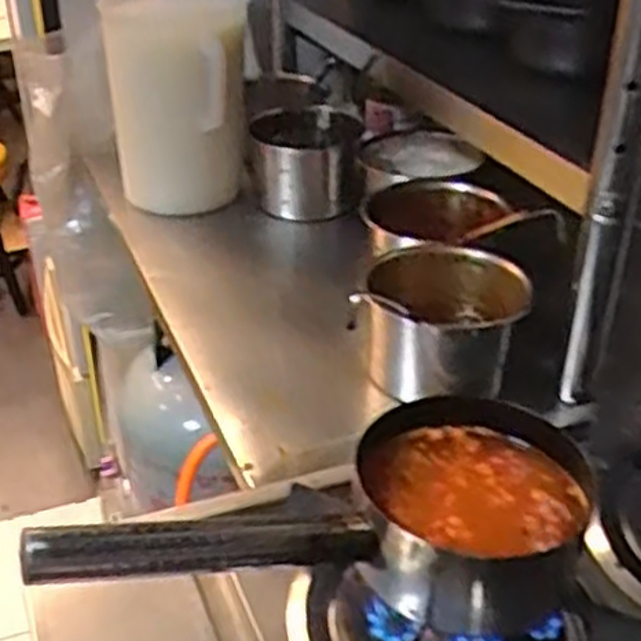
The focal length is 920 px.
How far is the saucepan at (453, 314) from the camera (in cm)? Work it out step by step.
Endpoints: (349, 299), (533, 299)
True size ≈ 17.8 cm
Size in the image = 533 − 349 = 184 px
Distance = focal length × true size / size in the image = 920 × 17.8 / 184 = 89.0 cm
